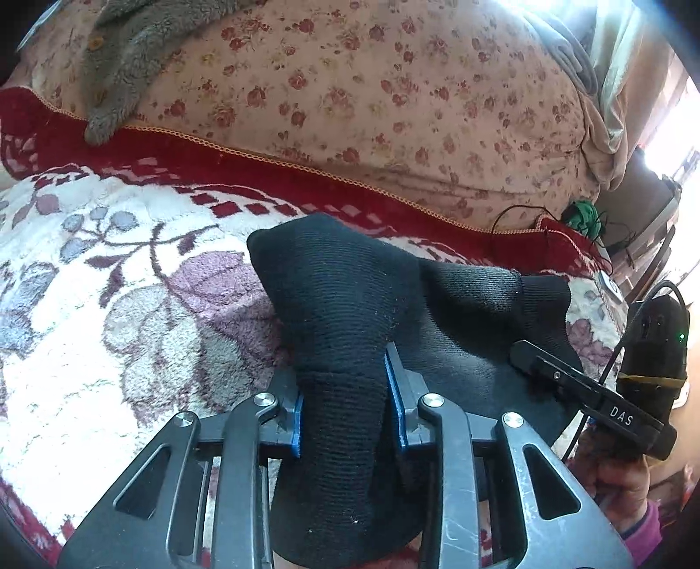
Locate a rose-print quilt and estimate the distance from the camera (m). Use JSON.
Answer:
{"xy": [372, 88], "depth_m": 0.323}

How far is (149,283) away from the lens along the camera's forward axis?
0.147 metres

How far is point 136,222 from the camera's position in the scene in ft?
0.564

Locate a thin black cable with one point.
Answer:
(522, 206)

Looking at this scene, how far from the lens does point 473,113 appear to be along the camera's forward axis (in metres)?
0.392

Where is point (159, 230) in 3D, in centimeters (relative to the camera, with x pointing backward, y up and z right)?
(-17.9, 4.6, -15.3)

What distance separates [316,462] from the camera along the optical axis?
2.85 inches

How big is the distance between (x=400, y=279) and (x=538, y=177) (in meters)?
0.582

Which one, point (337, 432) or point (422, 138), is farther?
point (422, 138)

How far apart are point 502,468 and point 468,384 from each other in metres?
0.095

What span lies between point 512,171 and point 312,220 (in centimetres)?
52.2

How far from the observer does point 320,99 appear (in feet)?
1.010

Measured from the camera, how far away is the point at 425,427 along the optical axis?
0.074 metres

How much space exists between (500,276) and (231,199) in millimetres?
257

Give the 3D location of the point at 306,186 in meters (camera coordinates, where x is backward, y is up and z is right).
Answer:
(-0.327, 0.128, -0.053)

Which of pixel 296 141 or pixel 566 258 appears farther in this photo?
pixel 566 258

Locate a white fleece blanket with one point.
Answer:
(109, 306)

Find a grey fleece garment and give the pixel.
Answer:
(131, 56)

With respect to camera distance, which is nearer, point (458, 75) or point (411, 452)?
point (411, 452)

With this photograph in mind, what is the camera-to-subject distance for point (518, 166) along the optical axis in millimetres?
449

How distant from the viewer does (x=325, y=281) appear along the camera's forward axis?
104mm
